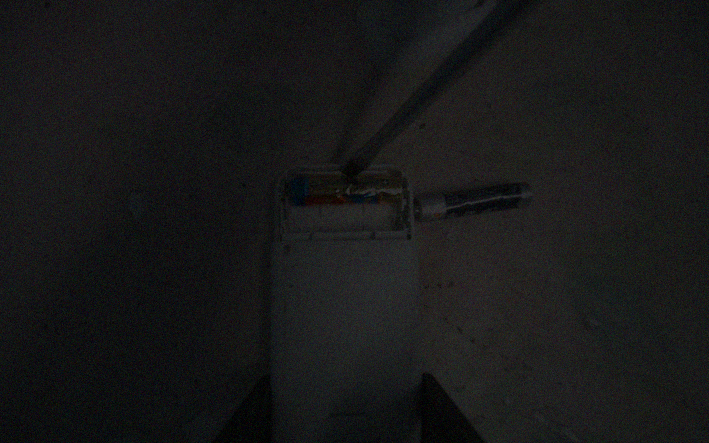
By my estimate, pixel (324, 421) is 0.084 m from the camera.
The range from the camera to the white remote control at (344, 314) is 0.086 m.
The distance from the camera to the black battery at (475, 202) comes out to 0.095 m.
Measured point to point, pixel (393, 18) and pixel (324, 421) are 0.145 m apart.
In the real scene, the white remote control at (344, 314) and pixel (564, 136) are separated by 0.114 m, point to point.
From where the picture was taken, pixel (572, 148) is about 0.104 m away.
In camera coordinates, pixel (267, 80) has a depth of 0.112 m.
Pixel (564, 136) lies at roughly 0.104 m from the camera.
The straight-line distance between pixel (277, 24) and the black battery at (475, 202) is 0.115 m.
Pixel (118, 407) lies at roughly 0.105 m from the camera.
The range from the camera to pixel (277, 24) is 0.114 m.
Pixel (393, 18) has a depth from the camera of 0.102 m.
